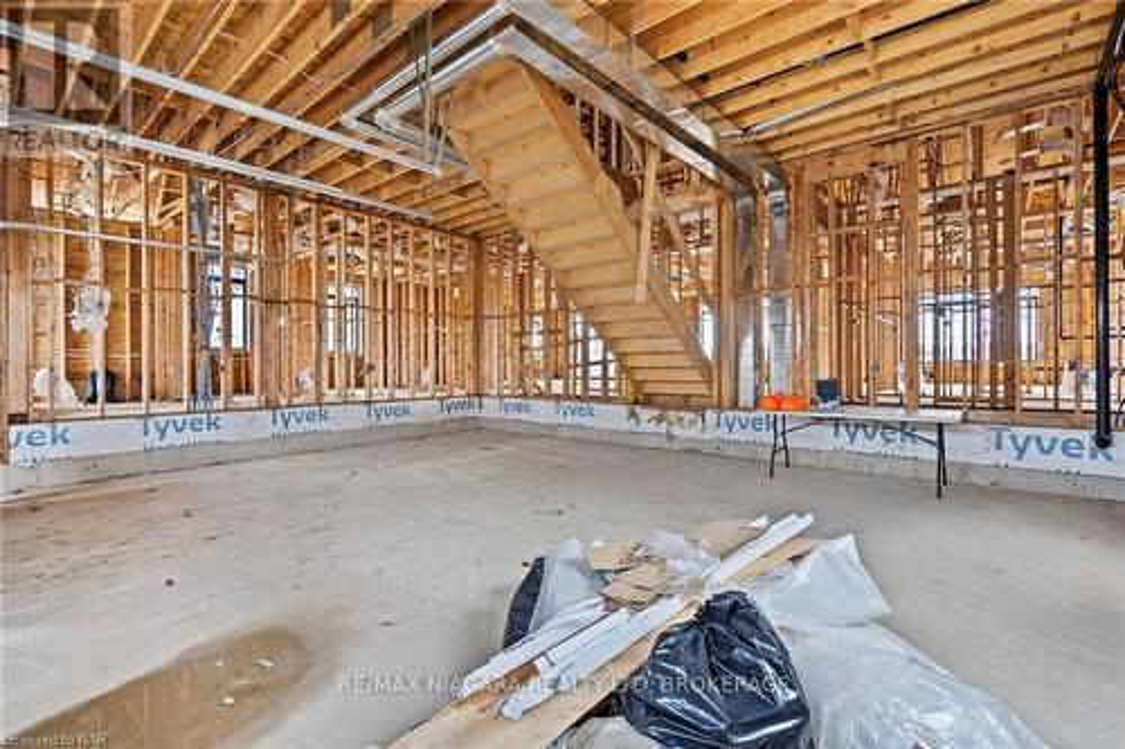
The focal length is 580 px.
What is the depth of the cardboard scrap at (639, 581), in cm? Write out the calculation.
Endpoints: (605, 598), (666, 569)
Physical size ≈ 23.9 cm
Size in the image = √((666 - 605)² + (598 - 569)²) = 68 px
Depth = focal length × physical size / size in the image = 580 × 23.9 / 68 = 203.9 cm
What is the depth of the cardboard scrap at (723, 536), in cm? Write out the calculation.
Endpoints: (687, 535), (765, 527)
Physical size ≈ 37.1 cm
Size in the image = √((765 - 687)² + (535 - 527)²) = 78 px
Depth = focal length × physical size / size in the image = 580 × 37.1 / 78 = 275.9 cm
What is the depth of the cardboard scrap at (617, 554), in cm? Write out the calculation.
Endpoints: (586, 558), (640, 555)
Physical size ≈ 22.3 cm
Size in the image = √((640 - 586)² + (558 - 555)²) = 54 px
Depth = focal length × physical size / size in the image = 580 × 22.3 / 54 = 239.5 cm
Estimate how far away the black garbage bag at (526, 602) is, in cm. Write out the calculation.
Endpoints: (535, 557), (510, 646)
Physical size ≈ 32.1 cm
Size in the image = √((535 - 510)² + (646 - 557)²) = 92 px
Depth = focal length × physical size / size in the image = 580 × 32.1 / 92 = 202.4 cm
